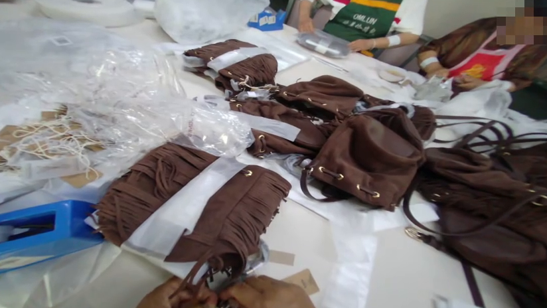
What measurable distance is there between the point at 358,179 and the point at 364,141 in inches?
4.13

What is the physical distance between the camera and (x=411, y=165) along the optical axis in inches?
19.60

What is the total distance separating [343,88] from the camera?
24.29 inches

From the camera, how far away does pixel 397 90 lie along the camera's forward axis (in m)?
0.947

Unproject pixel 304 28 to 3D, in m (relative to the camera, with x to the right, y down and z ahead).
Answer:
(0.169, -0.919, 1.127)

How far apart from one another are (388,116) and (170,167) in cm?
55.1

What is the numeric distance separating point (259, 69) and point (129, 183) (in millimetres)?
545

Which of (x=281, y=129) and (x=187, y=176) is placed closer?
(x=187, y=176)

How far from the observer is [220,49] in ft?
2.021

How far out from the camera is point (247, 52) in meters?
0.624

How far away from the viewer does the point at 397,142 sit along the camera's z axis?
49.8cm

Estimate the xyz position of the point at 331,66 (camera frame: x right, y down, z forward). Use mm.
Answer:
(267, -545, 973)

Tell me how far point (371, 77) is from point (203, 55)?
75.2 cm

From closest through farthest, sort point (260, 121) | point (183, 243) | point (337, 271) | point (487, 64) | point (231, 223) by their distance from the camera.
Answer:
point (183, 243), point (231, 223), point (337, 271), point (260, 121), point (487, 64)

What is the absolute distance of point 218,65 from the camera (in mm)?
583

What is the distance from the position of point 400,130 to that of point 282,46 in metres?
0.764

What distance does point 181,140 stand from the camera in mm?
327

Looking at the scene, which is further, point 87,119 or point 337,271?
point 337,271

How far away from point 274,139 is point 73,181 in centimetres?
35.7

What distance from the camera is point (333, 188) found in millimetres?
477

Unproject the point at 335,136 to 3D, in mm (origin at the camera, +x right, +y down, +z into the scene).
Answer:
(129, -49, 448)

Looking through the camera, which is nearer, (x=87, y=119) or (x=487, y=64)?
(x=87, y=119)

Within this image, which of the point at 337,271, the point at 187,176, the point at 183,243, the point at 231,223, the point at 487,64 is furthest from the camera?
the point at 487,64
